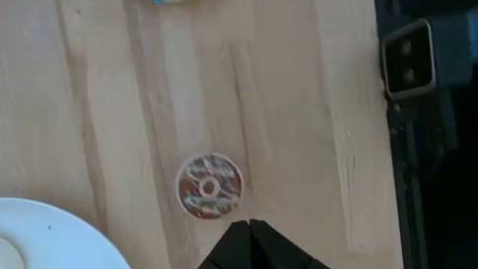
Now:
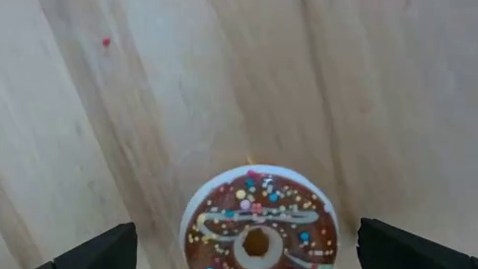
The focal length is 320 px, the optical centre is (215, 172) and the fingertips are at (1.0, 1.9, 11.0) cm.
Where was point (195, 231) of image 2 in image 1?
[185, 175]
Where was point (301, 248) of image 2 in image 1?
[227, 188]
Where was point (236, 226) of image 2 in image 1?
[202, 175]
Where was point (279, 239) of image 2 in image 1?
[218, 184]
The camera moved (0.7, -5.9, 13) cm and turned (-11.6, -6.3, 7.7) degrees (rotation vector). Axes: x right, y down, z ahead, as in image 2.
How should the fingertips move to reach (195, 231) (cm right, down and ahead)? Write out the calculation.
Match in image 1: (185, 175)
Lens distortion: small
Corrected for the turn = (185, 175) rotated by (11.6, 6.3, -7.7) degrees = (216, 111)
Disparity in y = 111 - 231 = -120 px
Pixels from centre = 111 - 172 = -61 px
Depth = (focal length * move down - pixels from centre * move ahead) / disparity = (320 * (-5.9) - (-61) * 13) / (-120) = (-1888 - (-793)) / (-120) = -1095 / (-120) = 9.1 cm
Right of the camera = (x - centre x) * depth / focal length = (195 - 215) * 9.1 / 320 = -0.6 cm
Down from the camera = (y - centre y) * depth / focal length = (231 - 172) * 9.1 / 320 = 1.7 cm
From the fingertips = (right, down, depth) - fingertips = (-0.6, 1.7, 9.1) - (1.0, 1.9, 11.0) = (-1.6, -0.2, -1.9) cm
Between the fingers? yes
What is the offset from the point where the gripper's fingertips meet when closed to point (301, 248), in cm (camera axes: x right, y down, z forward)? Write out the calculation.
Match in image 1: (227, 188)
Lens distortion: small
Corrected for the turn = (227, 188) rotated by (11.6, 6.3, -7.7) degrees = (261, 119)
Disparity in y = 119 - 248 = -129 px
Pixels from centre = 119 - 172 = -53 px
Depth = (focal length * move down - pixels from centre * move ahead) / disparity = (320 * (-5.9) - (-53) * 13) / (-129) = (-1888 - (-689)) / (-129) = -1199 / (-129) = 9.3 cm
Right of the camera = (x - centre x) * depth / focal length = (301 - 215) * 9.3 / 320 = 2.5 cm
Down from the camera = (y - centre y) * depth / focal length = (248 - 172) * 9.3 / 320 = 2.2 cm
From the fingertips = (right, down, depth) - fingertips = (2.5, 2.2, 9.3) - (1.0, 1.9, 11.0) = (1.5, 0.3, -1.7) cm
Between the fingers? yes
